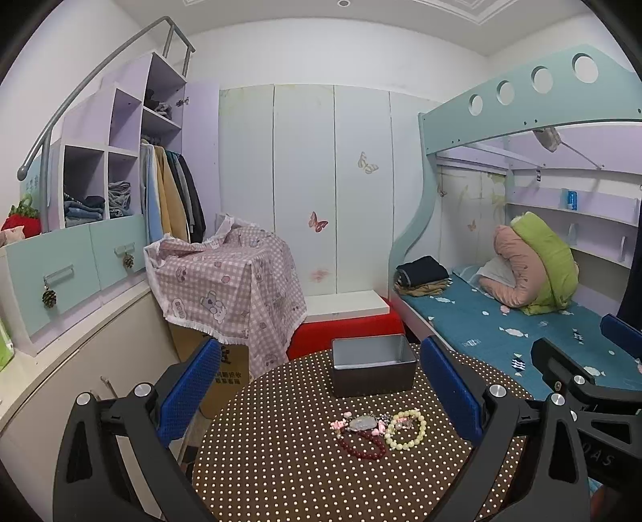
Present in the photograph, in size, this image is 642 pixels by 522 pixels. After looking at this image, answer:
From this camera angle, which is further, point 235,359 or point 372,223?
point 372,223

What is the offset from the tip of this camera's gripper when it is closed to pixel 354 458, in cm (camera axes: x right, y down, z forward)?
(4.4, 22.6, 13.7)

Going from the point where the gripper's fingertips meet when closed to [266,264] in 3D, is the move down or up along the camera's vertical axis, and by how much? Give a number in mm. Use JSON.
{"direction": "up", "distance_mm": 57}

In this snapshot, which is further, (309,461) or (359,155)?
(359,155)

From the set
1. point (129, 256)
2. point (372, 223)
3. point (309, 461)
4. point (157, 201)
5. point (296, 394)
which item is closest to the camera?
point (309, 461)

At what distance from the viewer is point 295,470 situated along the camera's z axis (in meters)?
0.251

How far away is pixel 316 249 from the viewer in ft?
5.442

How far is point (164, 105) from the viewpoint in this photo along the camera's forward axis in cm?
99.7

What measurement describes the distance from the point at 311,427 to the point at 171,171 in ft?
4.309

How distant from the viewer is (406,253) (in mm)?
1710

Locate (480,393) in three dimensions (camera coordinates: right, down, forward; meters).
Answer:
(0.053, 0.042, 0.064)

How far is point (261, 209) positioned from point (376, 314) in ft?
3.228

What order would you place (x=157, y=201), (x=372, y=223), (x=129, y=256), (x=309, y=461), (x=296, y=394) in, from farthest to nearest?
(x=372, y=223), (x=157, y=201), (x=129, y=256), (x=296, y=394), (x=309, y=461)

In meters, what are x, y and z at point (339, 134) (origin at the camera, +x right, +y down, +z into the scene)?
(0.114, -0.892, 1.472)

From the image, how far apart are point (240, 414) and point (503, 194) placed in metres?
2.358

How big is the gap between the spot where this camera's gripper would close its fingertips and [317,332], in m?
1.315

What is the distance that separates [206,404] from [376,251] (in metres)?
1.437

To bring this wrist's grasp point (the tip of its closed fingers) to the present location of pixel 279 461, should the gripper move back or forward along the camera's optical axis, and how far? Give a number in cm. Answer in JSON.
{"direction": "forward", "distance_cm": 13.6}

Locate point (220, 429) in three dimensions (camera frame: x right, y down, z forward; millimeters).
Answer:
(-165, 259, 315)

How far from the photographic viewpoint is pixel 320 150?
4.886ft

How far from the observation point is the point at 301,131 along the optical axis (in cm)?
144.1

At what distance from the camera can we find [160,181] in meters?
0.950

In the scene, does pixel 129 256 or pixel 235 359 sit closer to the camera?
pixel 129 256

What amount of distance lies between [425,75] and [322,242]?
1.613 metres

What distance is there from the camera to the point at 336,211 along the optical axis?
1.608 meters

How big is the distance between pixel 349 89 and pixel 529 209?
1.661 metres

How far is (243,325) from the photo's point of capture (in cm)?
88.0
